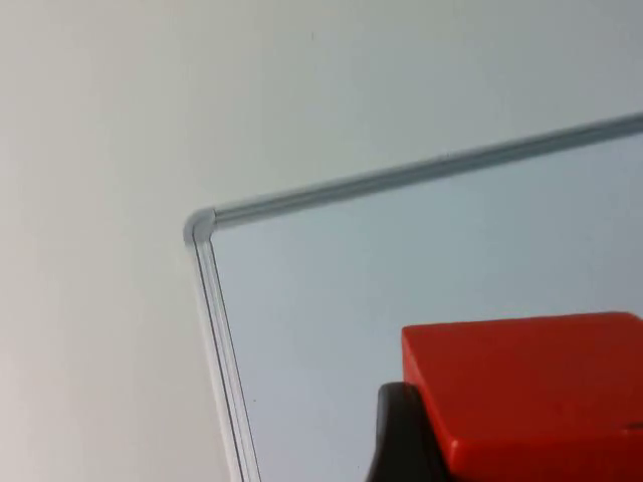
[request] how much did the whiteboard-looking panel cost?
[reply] can't tell from the photo
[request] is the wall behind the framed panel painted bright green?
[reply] no, the wall is a pale greyish white.
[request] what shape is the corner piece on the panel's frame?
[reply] rounded
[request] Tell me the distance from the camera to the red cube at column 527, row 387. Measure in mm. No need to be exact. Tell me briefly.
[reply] Close to 105 millimeters.
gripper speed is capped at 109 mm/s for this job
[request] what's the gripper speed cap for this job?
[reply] the gripper speed is capped at 109 mm/s.
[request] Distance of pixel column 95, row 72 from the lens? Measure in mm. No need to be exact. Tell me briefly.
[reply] Roughly 472 millimeters from the viewpoint.
